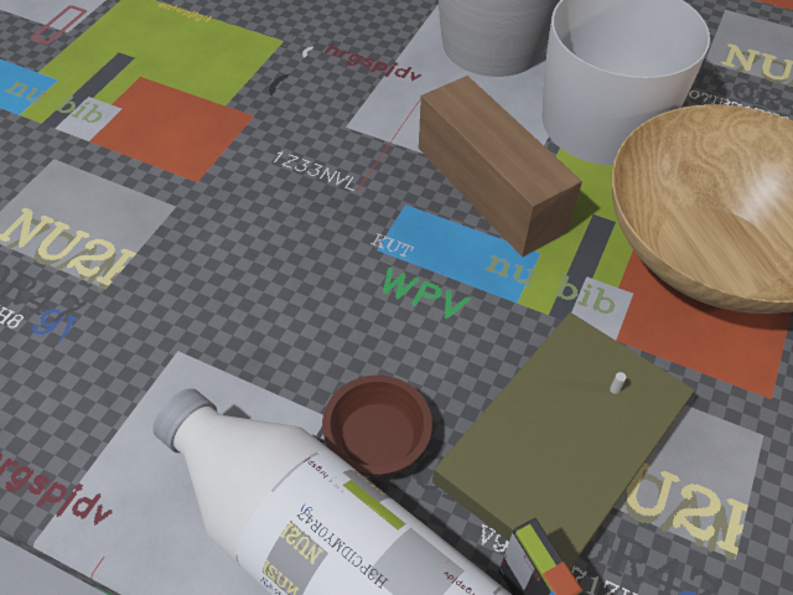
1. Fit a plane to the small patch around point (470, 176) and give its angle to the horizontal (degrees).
~90 deg
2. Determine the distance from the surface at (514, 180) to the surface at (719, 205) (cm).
~15 centimetres
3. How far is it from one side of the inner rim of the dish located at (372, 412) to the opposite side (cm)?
~5 centimetres
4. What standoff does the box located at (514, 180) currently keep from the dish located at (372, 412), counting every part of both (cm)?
~13 centimetres
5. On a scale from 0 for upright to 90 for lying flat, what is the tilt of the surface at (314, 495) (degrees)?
~83 deg
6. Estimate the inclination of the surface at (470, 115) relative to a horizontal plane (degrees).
~0 deg
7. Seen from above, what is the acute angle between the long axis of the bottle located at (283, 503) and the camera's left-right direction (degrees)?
~40 deg
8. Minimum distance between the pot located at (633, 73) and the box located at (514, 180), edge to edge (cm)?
~4 centimetres
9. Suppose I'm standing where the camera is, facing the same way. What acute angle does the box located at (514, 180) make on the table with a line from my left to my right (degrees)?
~57 deg
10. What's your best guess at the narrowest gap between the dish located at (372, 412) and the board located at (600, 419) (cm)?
~1 centimetre
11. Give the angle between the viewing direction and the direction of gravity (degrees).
~36 deg
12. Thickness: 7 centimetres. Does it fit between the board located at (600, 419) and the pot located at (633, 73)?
Yes
